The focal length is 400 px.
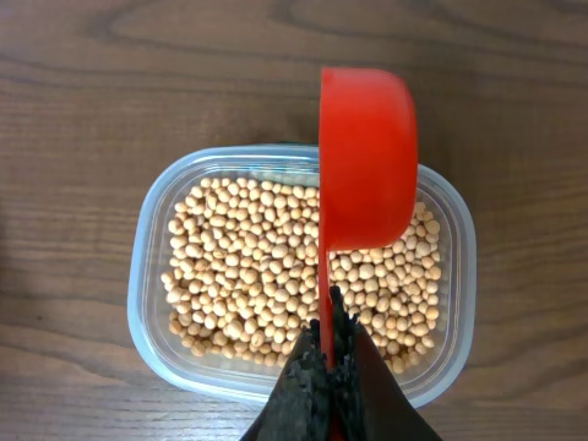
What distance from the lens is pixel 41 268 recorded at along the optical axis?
10.91 inches

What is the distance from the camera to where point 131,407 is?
258 mm

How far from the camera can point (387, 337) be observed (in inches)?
7.68

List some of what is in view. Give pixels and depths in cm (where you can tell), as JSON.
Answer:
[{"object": "beans", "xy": [240, 270], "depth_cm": 20.3}, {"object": "clear tub", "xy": [145, 265]}, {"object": "red scoop", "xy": [365, 146], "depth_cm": 13.2}]

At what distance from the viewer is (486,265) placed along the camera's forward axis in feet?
0.786

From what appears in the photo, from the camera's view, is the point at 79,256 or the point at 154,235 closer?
the point at 154,235

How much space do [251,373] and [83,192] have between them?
17.6cm

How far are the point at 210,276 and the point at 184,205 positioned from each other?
38 mm

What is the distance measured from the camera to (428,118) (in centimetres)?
25.6

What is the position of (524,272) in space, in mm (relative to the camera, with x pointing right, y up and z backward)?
(144, -32, -236)

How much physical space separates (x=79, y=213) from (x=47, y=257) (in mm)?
36

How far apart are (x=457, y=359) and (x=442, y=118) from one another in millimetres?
156

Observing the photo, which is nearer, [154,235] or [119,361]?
[154,235]

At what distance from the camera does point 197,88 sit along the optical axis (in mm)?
279

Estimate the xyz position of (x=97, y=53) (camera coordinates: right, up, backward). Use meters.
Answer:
(-0.140, 0.120, -0.292)

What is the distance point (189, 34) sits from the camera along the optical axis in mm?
285

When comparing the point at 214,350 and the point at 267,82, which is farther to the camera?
the point at 267,82

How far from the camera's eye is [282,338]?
0.195 meters
